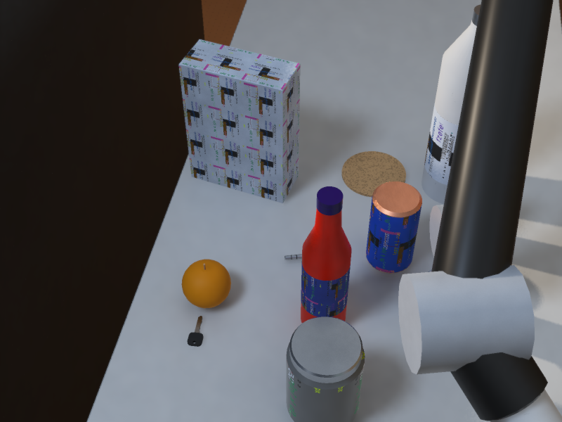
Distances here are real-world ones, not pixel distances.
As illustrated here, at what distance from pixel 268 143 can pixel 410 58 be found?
457 mm

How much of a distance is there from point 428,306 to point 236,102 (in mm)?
617

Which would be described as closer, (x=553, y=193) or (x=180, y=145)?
(x=553, y=193)

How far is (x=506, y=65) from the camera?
0.642 metres

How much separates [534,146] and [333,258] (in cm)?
52.7

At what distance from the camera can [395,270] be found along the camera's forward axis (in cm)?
113.6

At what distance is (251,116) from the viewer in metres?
1.138

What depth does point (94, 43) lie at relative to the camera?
5.010ft

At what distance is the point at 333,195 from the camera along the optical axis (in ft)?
3.035

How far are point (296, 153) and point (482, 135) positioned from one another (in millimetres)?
621

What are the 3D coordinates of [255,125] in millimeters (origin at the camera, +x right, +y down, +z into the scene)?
(-36, -120, 1147)

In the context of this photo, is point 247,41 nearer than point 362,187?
No

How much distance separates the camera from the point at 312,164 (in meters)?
1.298

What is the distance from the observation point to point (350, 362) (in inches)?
35.24

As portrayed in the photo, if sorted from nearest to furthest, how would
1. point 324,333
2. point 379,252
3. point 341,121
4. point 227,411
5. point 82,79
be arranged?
point 324,333
point 227,411
point 379,252
point 341,121
point 82,79

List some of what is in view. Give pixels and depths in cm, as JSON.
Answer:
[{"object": "jar", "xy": [324, 371], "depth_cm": 88.7}, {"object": "bottle", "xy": [326, 260], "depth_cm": 96.7}]

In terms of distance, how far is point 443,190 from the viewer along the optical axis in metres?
1.218

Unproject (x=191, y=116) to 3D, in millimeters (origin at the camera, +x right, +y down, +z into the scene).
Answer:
(-130, -137, 1185)
